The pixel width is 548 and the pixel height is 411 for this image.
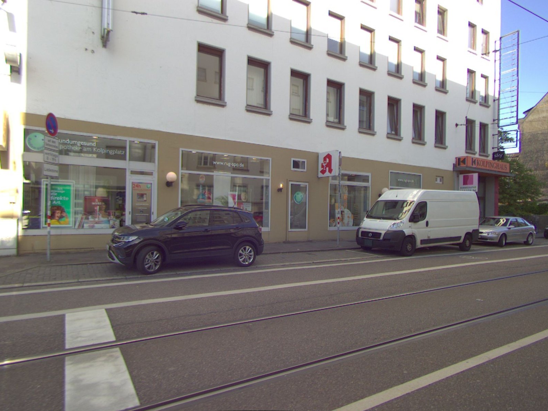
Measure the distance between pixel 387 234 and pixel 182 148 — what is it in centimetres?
809

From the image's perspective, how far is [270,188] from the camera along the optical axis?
46.2ft

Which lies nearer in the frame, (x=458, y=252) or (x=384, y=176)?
(x=458, y=252)

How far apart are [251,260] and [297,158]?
24.2ft

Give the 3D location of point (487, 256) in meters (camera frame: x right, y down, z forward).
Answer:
(7.23, 1.65, 11.80)

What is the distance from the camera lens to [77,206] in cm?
1068

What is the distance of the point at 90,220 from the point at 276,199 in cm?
707

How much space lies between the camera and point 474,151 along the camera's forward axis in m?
22.9

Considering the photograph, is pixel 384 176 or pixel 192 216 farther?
pixel 384 176

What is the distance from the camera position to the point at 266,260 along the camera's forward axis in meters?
9.70

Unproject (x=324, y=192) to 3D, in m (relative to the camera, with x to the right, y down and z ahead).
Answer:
(2.31, -0.59, 15.75)

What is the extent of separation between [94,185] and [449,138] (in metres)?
20.1

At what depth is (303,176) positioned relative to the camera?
15.0 m

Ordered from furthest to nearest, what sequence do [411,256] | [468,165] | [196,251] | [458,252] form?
1. [468,165]
2. [458,252]
3. [411,256]
4. [196,251]

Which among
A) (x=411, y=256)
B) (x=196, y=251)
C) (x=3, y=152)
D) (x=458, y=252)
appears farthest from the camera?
(x=458, y=252)

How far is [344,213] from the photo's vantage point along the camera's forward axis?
671 inches

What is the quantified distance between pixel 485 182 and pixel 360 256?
17.9 m

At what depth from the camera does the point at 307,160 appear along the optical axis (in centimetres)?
1521

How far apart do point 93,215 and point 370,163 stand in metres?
12.9

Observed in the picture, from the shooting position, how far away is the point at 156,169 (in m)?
11.5

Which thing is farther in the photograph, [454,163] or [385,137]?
[454,163]

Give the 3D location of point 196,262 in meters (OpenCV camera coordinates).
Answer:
(-2.08, 1.47, 8.96)

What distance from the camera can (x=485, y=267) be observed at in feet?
31.2
